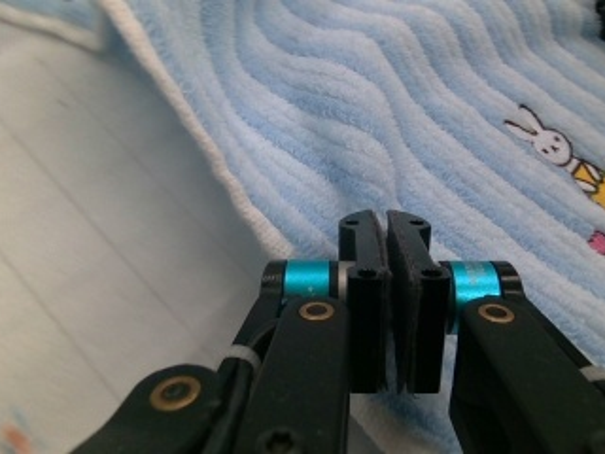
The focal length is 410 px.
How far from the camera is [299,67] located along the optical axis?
0.448 feet

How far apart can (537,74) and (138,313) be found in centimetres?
17.8

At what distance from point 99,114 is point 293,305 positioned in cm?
9.6

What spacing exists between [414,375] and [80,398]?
0.234 ft

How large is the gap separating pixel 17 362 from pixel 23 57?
0.097 metres

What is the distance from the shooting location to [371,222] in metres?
0.095

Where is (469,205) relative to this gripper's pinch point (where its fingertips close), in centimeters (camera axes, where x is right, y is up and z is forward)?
(3.5, 1.5, 2.0)

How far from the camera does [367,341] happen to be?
3.08 inches

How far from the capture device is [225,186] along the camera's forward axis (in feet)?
0.352

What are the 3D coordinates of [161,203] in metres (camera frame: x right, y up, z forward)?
(-0.039, 0.007, 0.118)

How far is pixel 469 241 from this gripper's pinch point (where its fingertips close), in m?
0.028

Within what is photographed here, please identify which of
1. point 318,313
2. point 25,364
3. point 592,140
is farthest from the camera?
point 592,140

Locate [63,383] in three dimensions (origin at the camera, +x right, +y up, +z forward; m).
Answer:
(-0.052, -0.034, 0.094)

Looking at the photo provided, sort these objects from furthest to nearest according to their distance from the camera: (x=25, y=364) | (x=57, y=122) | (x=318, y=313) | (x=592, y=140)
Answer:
(x=592, y=140)
(x=57, y=122)
(x=25, y=364)
(x=318, y=313)

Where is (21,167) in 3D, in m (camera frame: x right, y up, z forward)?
(-0.076, 0.016, 0.118)

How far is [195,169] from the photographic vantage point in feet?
0.396

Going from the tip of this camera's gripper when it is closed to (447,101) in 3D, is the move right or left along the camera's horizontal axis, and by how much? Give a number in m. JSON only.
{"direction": "right", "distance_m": 0.035}

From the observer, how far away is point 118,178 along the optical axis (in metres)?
0.120

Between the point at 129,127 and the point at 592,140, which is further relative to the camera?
the point at 592,140

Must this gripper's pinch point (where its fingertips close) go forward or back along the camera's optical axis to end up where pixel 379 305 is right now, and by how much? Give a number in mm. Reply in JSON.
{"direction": "back", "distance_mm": 36}

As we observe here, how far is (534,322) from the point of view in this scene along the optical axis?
0.064 meters

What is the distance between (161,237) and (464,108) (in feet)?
0.383

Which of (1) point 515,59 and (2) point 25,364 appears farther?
(1) point 515,59

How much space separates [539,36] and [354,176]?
13.4 cm

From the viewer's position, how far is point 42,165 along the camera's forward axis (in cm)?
11.9

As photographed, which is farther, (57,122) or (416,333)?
(57,122)

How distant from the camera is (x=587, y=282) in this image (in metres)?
0.124
